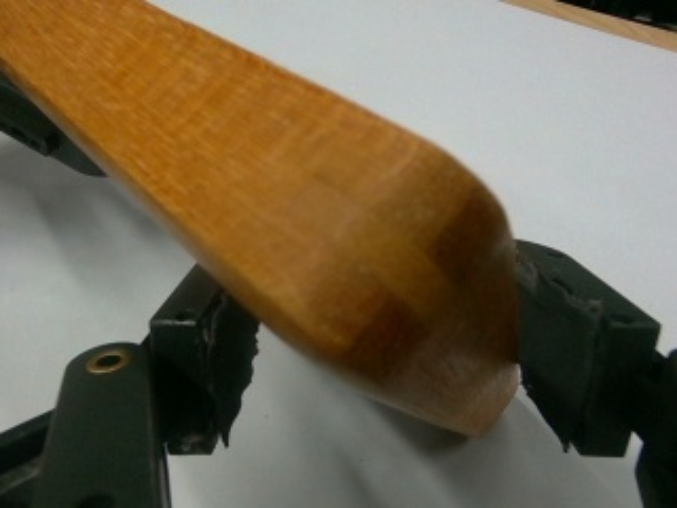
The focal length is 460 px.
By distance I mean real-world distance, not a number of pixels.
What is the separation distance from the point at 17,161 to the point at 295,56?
0.183 meters

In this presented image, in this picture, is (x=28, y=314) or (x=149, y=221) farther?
(x=149, y=221)

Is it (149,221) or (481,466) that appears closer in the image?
(481,466)

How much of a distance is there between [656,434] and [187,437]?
0.068 metres

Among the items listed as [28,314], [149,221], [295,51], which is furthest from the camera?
[295,51]

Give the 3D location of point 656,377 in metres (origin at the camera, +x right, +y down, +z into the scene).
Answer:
(0.045, 0.018, 0.065)

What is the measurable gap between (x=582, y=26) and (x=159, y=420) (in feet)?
1.341

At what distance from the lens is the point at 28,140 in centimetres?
14.5

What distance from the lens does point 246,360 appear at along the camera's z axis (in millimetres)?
83

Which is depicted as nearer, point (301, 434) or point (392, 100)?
point (301, 434)

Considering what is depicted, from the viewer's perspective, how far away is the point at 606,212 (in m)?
0.200

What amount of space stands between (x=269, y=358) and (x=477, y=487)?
7.3 cm

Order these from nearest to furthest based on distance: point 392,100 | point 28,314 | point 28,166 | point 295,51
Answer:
point 28,314 → point 28,166 → point 392,100 → point 295,51

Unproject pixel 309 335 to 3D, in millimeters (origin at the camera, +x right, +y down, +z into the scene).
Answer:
(-3, 9, 53)

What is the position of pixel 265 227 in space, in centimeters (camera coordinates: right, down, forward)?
(-0.9, -0.3, 5.6)

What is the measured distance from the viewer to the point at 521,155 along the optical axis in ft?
0.755

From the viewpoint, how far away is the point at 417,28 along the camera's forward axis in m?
0.349

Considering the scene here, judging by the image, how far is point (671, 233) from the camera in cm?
19.0

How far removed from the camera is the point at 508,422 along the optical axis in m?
0.137

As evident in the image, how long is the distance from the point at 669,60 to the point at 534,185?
0.587ft

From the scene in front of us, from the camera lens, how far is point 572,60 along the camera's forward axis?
303 millimetres

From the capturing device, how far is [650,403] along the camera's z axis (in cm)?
6.4

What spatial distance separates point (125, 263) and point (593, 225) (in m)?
0.195
